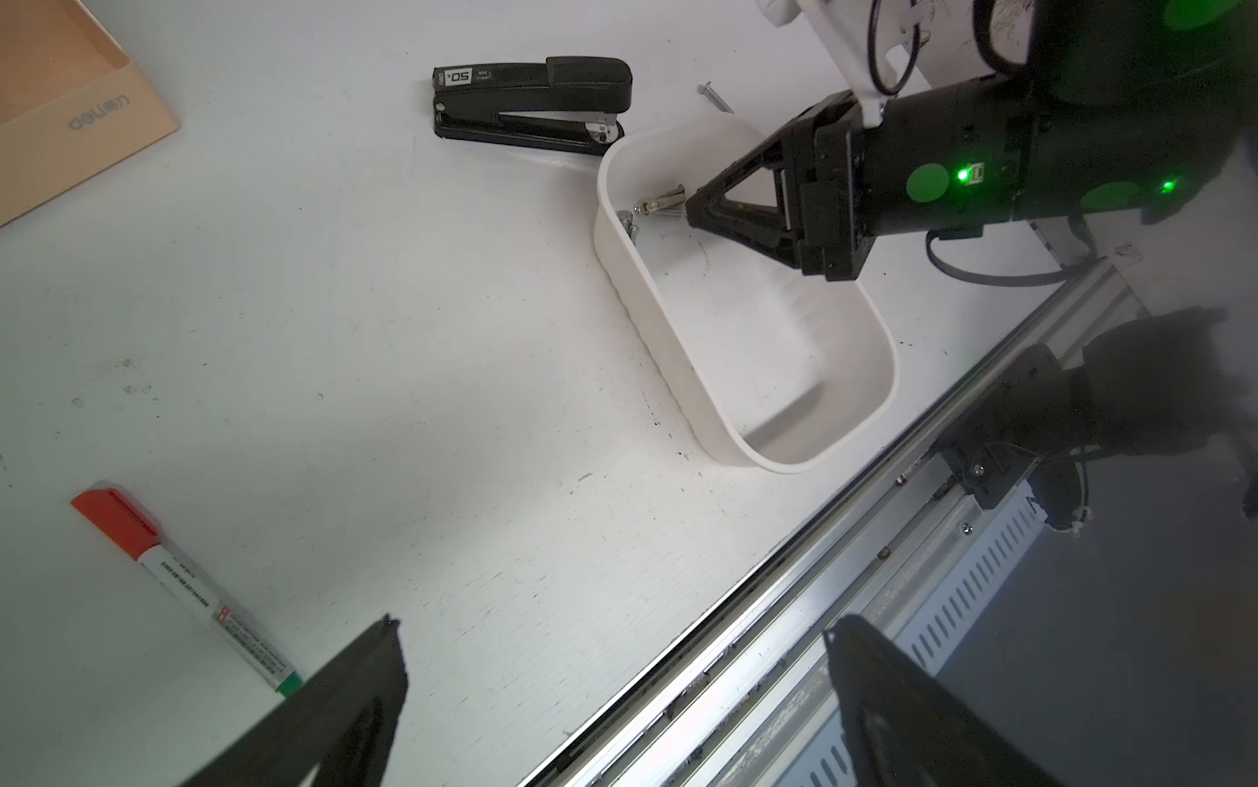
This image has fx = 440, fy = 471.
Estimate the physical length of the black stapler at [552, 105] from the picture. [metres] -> Roughly 0.145 m
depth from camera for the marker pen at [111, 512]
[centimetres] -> Roughly 22.5 cm
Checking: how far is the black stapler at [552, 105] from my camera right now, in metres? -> Roughly 0.337 m
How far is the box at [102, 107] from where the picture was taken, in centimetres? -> Roughly 24.8 cm
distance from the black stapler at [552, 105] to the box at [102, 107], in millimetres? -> Roughly 263 mm
